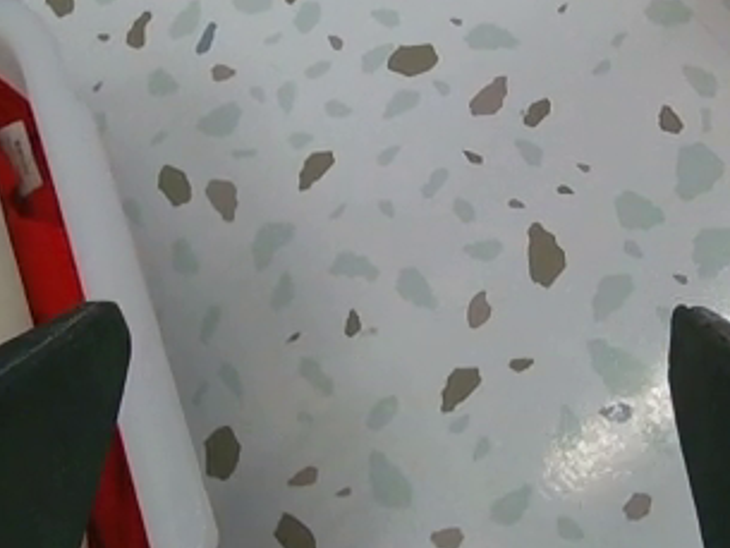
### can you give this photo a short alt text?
speckled surface seen between two gripper fingers

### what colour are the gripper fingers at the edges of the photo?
they're a very dark, nearly black colour.

### What's the depth of the spot at pixel <714, 183> in this frame?
Roughly 34.4 cm

### How far is the white basket seen at <161, 424> from me, looking through this camera?
Roughly 25.6 cm

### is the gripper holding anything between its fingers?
no, nothing's in its grip

### Is the spot at pixel <611, 123> less than 20 cm out from the lens? Reply YES or NO.
NO

### Is the gap between the camera and the tub seen at <171, 479> smaller than 60 cm? Reply YES or NO.
YES

